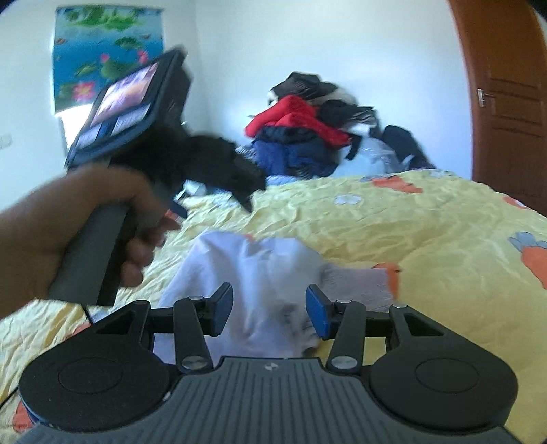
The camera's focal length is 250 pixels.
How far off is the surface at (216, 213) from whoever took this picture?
That's 56.3 cm.
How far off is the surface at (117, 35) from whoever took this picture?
That's 155.8 cm.
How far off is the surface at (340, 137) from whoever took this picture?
That's 152.1 cm.
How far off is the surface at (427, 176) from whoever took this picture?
That's 57.4 cm.
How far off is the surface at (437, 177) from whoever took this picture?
That's 55.6 cm.
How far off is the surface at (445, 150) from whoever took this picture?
That's 150.3 cm.
